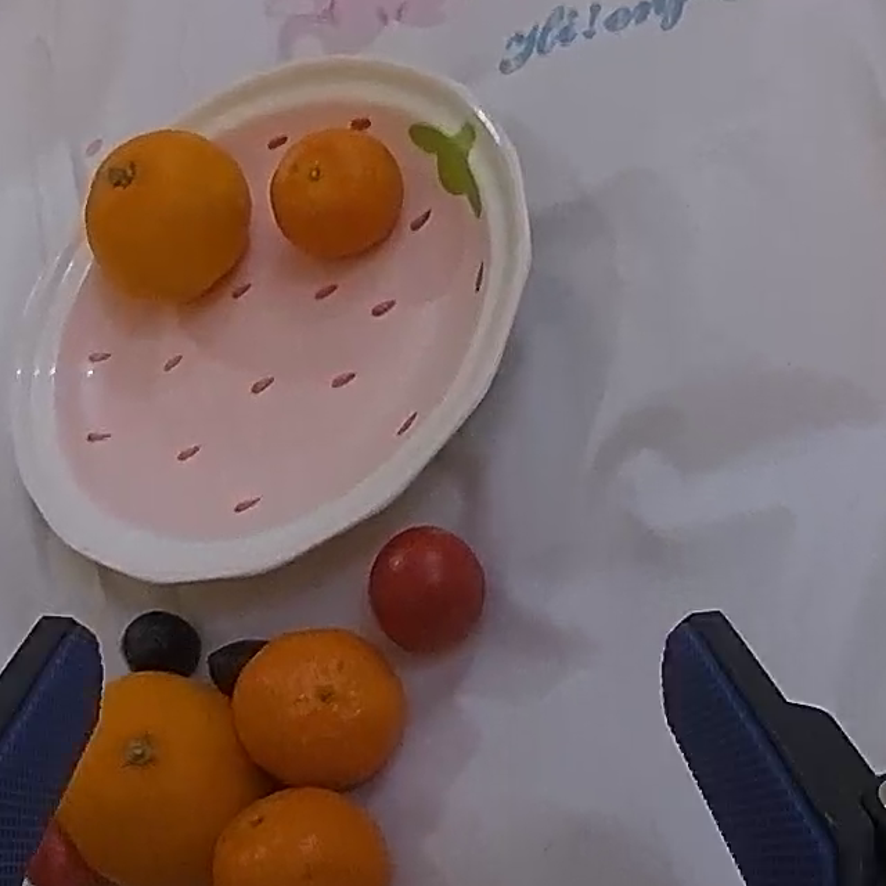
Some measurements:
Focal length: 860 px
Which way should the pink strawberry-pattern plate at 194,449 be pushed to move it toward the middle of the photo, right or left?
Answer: Right
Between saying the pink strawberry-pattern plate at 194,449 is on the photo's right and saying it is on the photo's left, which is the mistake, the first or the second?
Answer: The first
